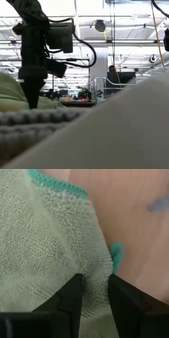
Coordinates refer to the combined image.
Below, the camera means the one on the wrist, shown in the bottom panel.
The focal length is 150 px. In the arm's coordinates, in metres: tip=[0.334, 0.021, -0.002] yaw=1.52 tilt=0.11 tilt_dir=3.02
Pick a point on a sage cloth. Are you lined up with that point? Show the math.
Sage cloth: pixel (0, 249)
Where the gripper would land: (95, 281)
Offset right in the image ≈ -0.064 m
Offset up in the image ≈ 0.024 m
Image right, in the arm's axes = (cos(yaw), sin(yaw)) = (cos(1.52), sin(1.52)) = (0.051, 0.999)
Image up, in the arm's axes = (-sin(yaw), cos(yaw)) = (-0.999, 0.051)
Move = offset right * image right + offset up * image up = -0.064 * (0.051, 0.999) + 0.024 * (-0.999, 0.051) = (-0.027, -0.063) m
Goal = tip + move = (0.334, 0.021) + (-0.027, -0.063) = (0.307, -0.042) m
Distance to move = sqrt((-0.027)^2 + (-0.063)^2) = 0.069 m
Lined up (within 0.02 m)? 0.069 >= 0.02, so no
